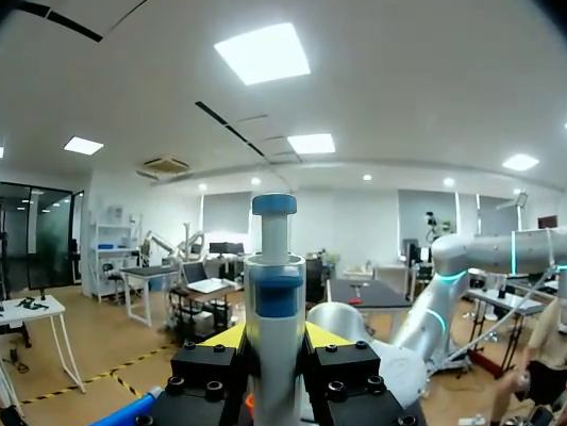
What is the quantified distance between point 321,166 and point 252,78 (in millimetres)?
2401

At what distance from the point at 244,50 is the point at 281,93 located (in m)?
0.730

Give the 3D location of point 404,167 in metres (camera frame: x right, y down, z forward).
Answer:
(2.073, -0.823, 3.442)

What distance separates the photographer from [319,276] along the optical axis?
10.250 feet

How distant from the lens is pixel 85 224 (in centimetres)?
331.4

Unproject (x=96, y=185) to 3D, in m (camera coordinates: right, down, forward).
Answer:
(-3.854, -0.708, 3.493)

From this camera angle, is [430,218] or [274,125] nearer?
[430,218]

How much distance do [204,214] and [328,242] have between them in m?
3.536

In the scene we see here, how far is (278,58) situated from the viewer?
1.429 metres

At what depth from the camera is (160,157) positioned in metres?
3.440

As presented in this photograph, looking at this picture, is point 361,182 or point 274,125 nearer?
point 274,125

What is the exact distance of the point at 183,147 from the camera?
3198 mm

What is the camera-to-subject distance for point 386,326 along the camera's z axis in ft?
9.106

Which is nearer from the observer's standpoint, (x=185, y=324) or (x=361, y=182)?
(x=185, y=324)

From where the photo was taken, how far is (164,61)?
4.445 ft

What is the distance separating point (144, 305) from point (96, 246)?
1448mm

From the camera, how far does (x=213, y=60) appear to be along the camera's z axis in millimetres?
1470
